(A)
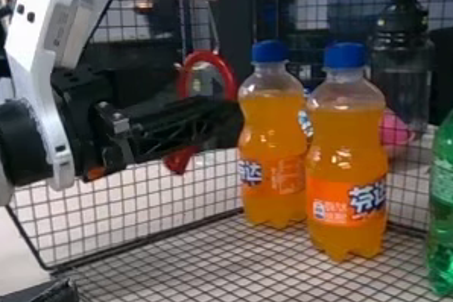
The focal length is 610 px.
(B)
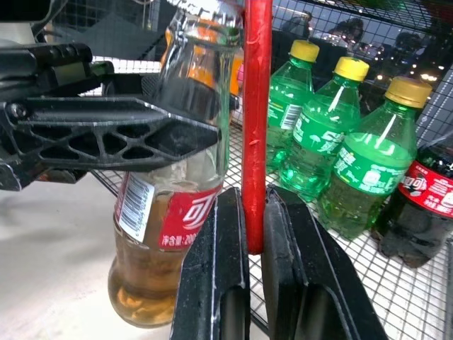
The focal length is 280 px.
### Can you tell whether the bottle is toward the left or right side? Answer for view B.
Right.

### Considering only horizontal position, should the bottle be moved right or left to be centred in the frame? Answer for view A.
Left.

